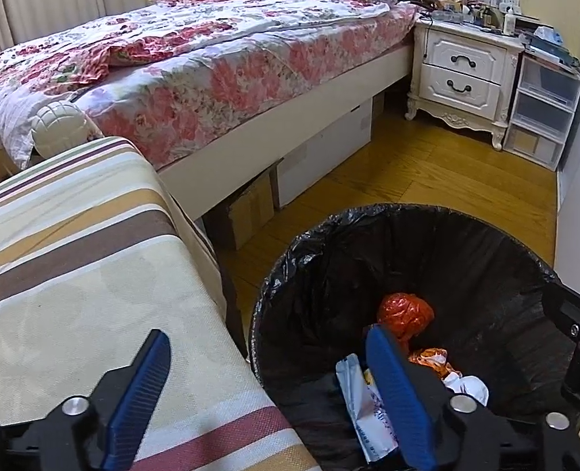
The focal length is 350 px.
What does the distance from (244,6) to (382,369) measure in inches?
56.96

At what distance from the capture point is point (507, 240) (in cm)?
28.4

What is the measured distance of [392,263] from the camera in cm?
34.4

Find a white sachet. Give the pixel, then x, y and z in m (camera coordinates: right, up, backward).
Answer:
(364, 406), at (0.061, -0.134, -0.250)

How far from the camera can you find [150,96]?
572 millimetres

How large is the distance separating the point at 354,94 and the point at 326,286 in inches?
42.59

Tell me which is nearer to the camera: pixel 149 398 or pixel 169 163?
pixel 149 398

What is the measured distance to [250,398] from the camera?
132 mm

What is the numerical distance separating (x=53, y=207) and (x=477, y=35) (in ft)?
5.44

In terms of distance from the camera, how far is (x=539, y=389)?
0.21 metres

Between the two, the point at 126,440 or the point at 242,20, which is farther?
the point at 242,20

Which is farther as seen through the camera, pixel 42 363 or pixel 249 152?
pixel 249 152

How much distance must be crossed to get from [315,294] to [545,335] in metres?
0.21

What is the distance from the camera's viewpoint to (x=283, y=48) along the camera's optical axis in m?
0.80

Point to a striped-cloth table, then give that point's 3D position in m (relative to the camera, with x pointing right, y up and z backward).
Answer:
(45, 274), at (-0.151, -0.023, -0.179)

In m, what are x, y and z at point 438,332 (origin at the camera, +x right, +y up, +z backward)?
(0.151, -0.097, -0.324)

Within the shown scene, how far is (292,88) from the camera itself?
0.90m

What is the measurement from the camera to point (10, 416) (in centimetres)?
11.1

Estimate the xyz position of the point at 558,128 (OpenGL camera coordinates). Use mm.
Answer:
(1292, 519, -1266)
